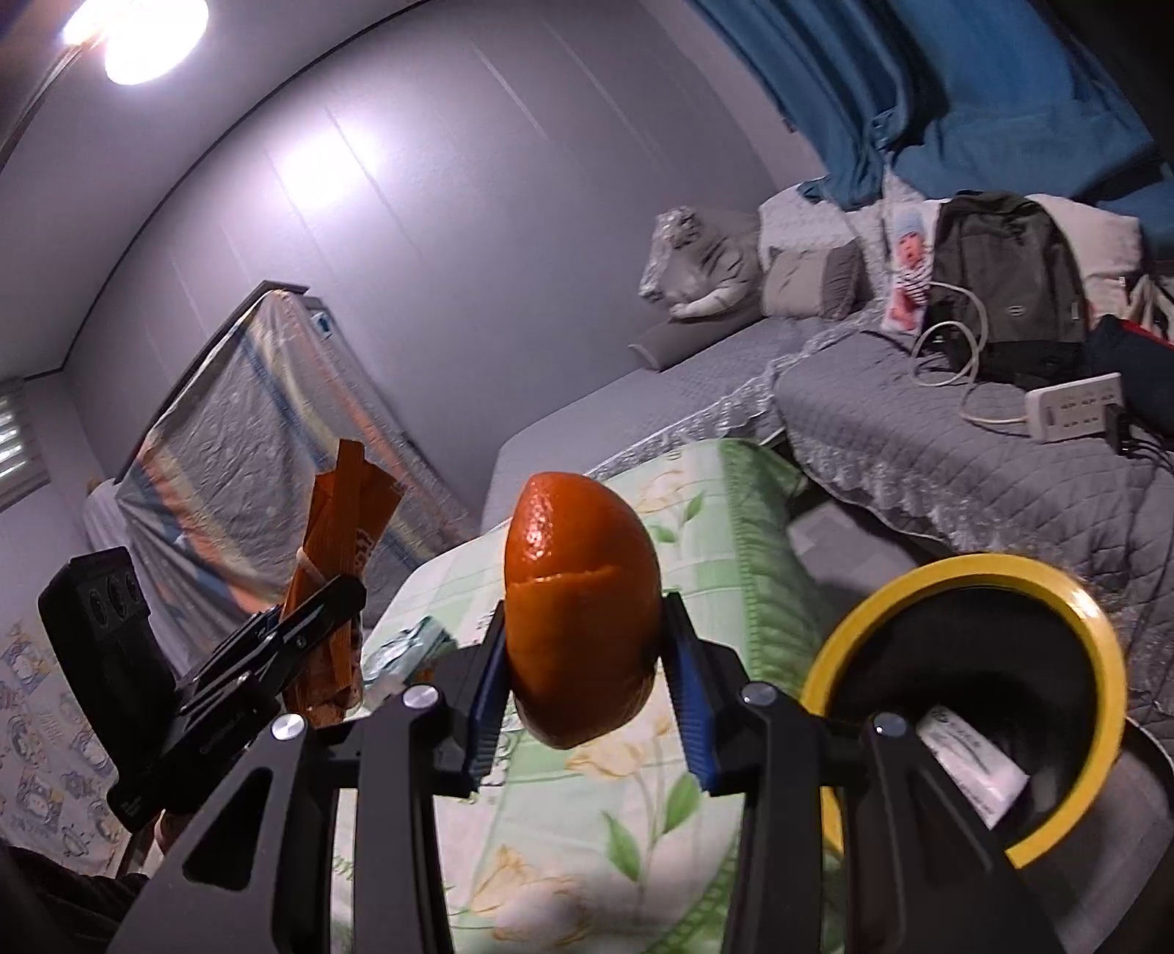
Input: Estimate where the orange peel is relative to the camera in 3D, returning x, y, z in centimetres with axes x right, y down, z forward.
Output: (-0.1, 2.1, 9.4)
